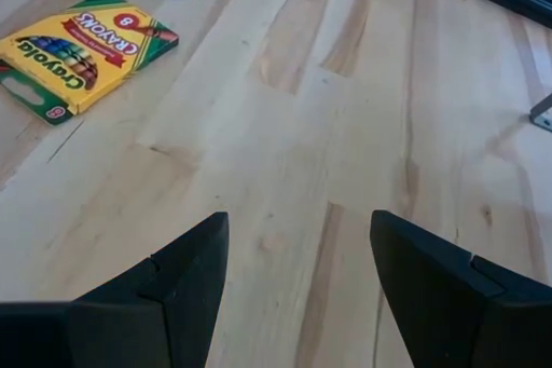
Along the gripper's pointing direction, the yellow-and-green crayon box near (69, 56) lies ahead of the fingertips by 143 millimeters.
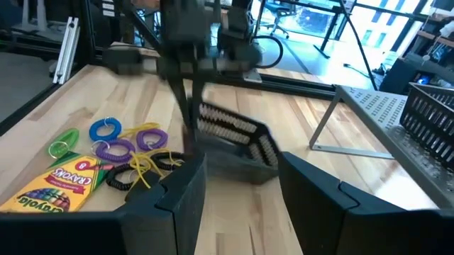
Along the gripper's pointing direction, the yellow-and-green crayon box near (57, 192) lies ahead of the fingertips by 130 millimeters.
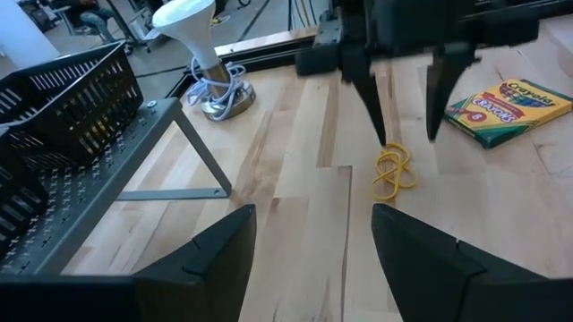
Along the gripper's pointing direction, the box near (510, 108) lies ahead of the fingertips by 214 millimeters.
